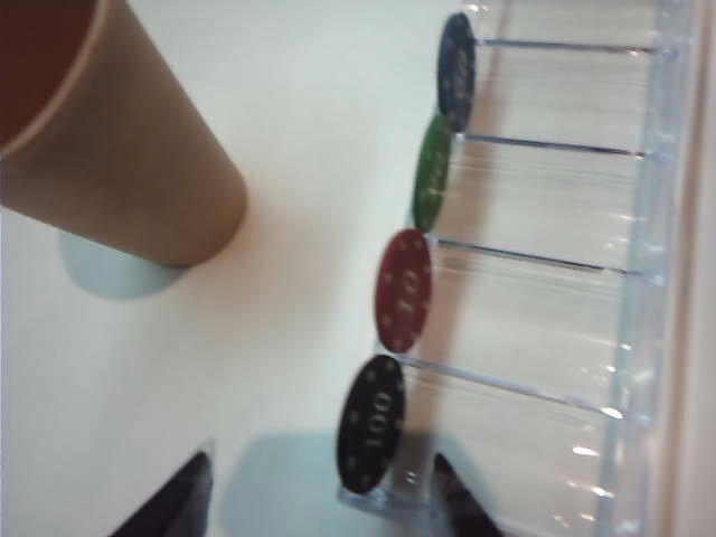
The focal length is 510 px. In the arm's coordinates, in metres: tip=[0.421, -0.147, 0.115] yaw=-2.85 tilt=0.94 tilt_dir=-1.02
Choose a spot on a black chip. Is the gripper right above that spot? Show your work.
Black chip: pixel (374, 411)
Going straight down, the gripper lands at: (412, 476)
Gap right in the image ≈ -0.005 m
Gap up in the image ≈ 0.016 m
Image right, in the arm's axes = (cos(yaw), sin(yaw)) = (cos(-2.85), sin(-2.85)) = (-0.958, -0.287)
Image up, in the arm's axes = (-sin(yaw), cos(yaw)) = (0.287, -0.958)
Move = gap right * image right + gap up * image up = -0.005 * (-0.958, -0.287) + 0.016 * (0.287, -0.958) = (0.009, -0.014) m
New position = tip + move = (0.421, -0.147) + (0.009, -0.014) = (0.430, -0.161) m
Length of the move = sqrt(0.009^2 + (-0.014)^2) = 0.017 m
Lined up (within 0.02 m)? 0.017 < 0.02, so yes
